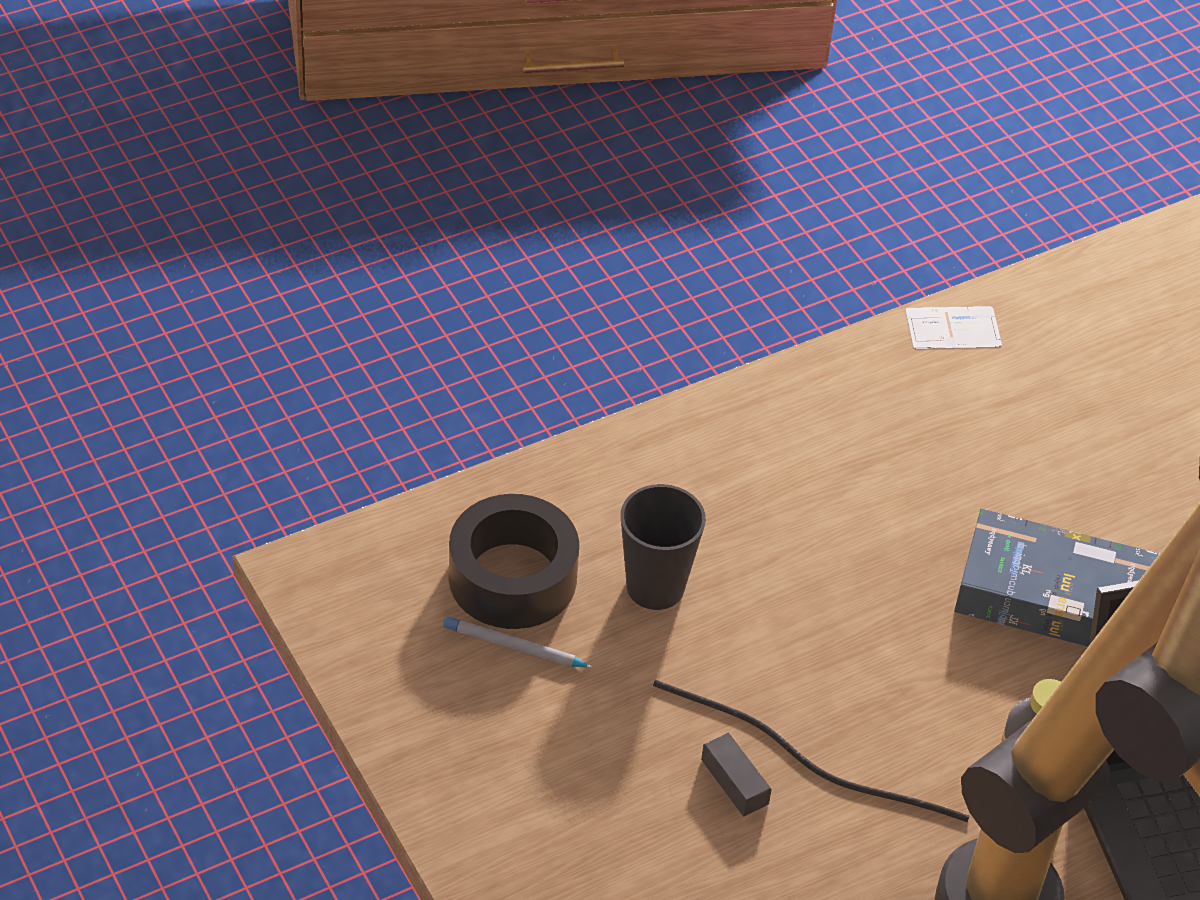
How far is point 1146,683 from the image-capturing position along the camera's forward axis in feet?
5.47

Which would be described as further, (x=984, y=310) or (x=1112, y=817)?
(x=984, y=310)

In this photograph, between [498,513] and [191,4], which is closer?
[498,513]

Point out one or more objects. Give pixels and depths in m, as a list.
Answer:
- block (736, 774): 2.172 m

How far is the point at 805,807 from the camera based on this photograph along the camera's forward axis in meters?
2.18

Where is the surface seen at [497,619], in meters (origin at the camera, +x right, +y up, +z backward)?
(-0.088, -0.146, -2.281)

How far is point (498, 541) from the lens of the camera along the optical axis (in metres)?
2.34

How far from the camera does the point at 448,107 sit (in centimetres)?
388.3

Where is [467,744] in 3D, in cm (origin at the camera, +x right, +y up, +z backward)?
(-11.0, -24.5, -220.7)

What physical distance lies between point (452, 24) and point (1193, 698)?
2.35m

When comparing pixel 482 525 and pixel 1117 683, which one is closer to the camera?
pixel 1117 683

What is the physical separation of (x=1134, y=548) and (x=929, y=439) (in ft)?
0.75

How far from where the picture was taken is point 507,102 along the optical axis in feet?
12.79

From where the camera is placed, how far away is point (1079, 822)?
218.7 centimetres

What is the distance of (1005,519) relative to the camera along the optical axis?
2348mm

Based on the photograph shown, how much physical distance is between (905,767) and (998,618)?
0.592 feet

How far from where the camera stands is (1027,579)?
2.30 m

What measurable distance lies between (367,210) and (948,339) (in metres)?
1.38
